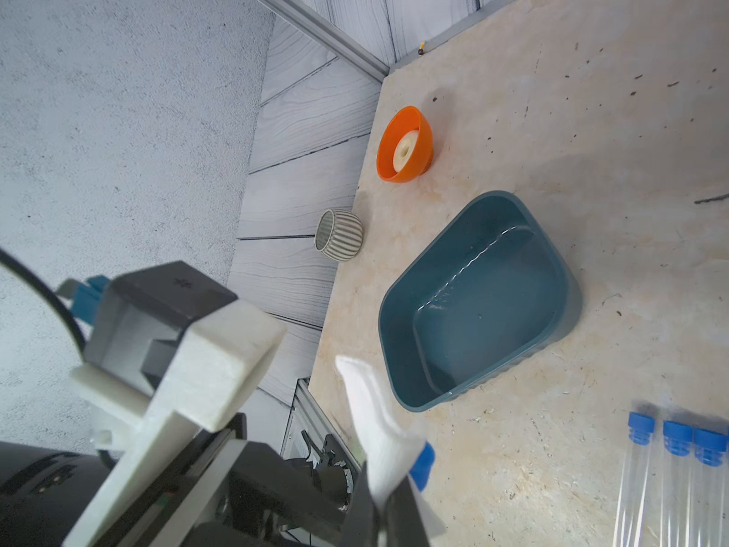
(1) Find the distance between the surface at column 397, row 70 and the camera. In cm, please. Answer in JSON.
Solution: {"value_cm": 65.4}
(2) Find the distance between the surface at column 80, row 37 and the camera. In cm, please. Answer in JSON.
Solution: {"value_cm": 50.1}
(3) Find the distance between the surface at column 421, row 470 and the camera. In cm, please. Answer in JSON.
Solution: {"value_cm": 8.2}
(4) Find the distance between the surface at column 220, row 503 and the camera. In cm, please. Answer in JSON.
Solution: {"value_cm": 11.7}
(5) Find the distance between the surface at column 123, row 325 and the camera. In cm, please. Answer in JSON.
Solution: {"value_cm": 8.5}
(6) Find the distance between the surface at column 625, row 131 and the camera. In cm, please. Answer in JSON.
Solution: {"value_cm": 27.7}
